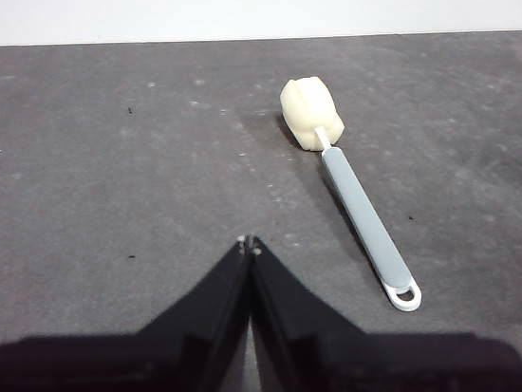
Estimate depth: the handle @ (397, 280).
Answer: Roughly 278 mm
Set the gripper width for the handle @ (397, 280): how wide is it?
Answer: Roughly 19 mm
